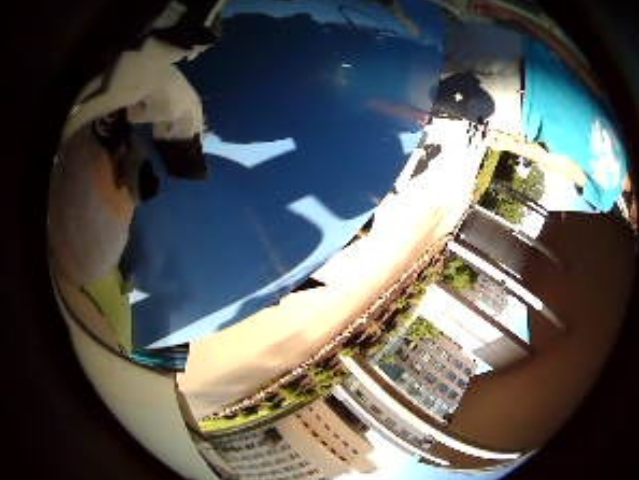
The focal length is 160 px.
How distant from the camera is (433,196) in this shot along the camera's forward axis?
8.860ft

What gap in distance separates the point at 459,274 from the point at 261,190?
28.532 feet

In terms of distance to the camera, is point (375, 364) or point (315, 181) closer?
point (315, 181)

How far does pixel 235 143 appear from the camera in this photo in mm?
127

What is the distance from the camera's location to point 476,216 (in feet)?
18.653

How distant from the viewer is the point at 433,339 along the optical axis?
5.077 meters

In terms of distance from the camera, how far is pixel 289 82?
114mm

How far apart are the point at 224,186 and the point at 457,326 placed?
800.8 cm

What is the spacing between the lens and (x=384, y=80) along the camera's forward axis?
0.153m

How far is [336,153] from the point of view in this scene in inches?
7.69

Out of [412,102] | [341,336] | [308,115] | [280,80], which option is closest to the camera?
[280,80]

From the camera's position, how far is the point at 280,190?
183 millimetres

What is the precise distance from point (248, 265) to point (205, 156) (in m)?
0.146

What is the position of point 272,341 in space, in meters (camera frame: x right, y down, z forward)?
(-0.720, 1.488, 2.164)

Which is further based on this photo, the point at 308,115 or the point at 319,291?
the point at 319,291

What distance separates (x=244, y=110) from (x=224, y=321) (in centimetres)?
30.4

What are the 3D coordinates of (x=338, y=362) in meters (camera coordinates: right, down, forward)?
(0.533, 4.203, 4.777)

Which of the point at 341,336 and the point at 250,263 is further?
the point at 341,336

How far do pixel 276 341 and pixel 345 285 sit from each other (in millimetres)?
1363

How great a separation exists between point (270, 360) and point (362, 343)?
3.850m

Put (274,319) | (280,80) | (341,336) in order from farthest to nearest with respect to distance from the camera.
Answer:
(341,336) > (274,319) > (280,80)

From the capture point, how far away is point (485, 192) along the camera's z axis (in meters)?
5.272

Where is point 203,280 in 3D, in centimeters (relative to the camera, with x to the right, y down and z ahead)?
(-15.1, 5.5, 18.5)
